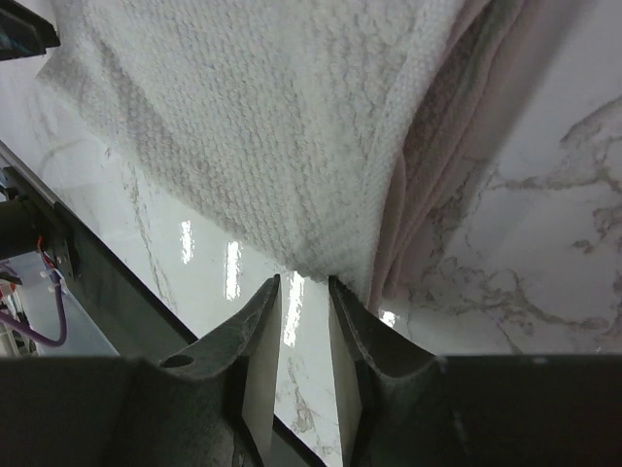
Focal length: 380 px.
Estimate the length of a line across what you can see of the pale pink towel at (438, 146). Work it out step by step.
Real size ≈ 1.6 cm
Opposite edges: (409, 131), (459, 157)
Size in the image = √((459 − 409)² + (157 − 131)²) = 56 px
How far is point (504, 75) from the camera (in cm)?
9.3
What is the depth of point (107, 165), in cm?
27.7
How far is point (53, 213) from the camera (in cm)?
40.0
